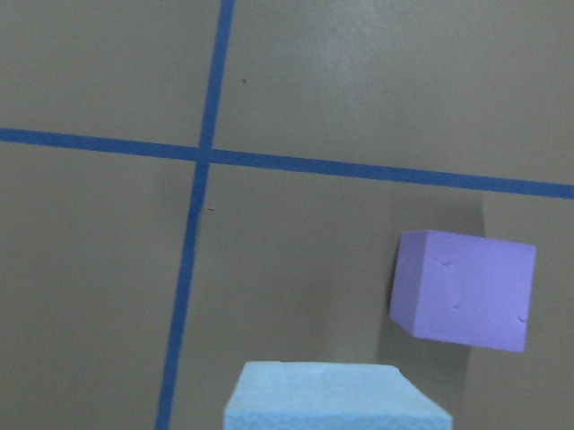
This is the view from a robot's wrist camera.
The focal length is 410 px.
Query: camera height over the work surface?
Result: 11.2 in
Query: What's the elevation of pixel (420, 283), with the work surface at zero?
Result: 2.3 in
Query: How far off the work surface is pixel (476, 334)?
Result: 2.4 in
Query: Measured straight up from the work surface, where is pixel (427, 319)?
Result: 2.4 in
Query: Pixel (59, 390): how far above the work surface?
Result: 0.0 in
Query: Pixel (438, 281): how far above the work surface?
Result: 2.4 in
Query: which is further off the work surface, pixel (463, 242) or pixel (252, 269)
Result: pixel (463, 242)
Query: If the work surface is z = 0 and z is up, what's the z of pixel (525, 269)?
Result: 2.4 in
